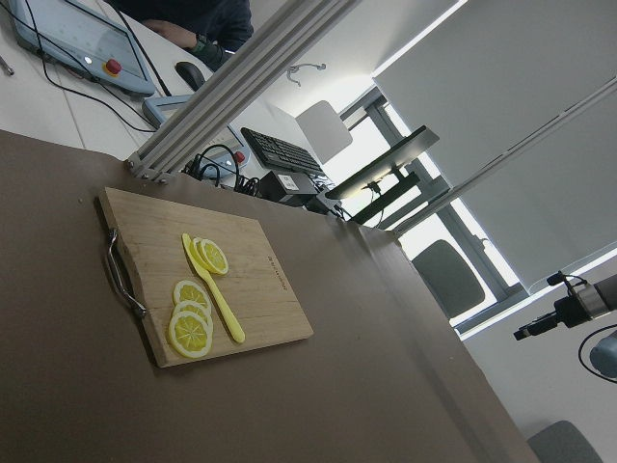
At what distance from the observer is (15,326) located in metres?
0.392

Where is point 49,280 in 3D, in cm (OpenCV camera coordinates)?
(-25.8, 4.6, 44.6)

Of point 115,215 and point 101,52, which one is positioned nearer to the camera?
point 115,215

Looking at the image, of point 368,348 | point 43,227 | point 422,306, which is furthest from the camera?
point 422,306

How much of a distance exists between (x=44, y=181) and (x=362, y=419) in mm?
589

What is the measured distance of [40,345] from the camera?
0.399 meters

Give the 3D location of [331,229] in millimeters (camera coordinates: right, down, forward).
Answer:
(58, -13, 1186)

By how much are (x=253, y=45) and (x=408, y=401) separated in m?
0.746

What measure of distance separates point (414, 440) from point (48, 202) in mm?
738

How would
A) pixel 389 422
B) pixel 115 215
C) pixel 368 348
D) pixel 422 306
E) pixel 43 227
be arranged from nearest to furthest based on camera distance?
pixel 43 227 < pixel 115 215 < pixel 389 422 < pixel 368 348 < pixel 422 306

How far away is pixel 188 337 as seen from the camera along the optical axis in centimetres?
51.4

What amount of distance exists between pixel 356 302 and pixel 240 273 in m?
0.411

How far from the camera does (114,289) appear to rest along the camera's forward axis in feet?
1.646

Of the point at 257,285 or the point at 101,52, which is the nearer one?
the point at 257,285

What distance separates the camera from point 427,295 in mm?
1576

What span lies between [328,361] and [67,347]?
458 mm

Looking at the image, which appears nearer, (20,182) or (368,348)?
(20,182)

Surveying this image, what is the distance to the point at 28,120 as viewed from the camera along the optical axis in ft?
2.306

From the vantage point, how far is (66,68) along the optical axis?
2.811 ft

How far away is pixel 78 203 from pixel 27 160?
70 mm

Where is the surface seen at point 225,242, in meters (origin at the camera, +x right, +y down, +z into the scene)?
(-0.133, 0.013, 0.710)

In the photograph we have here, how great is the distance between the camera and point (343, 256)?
3.762 ft

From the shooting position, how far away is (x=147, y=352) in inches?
19.16
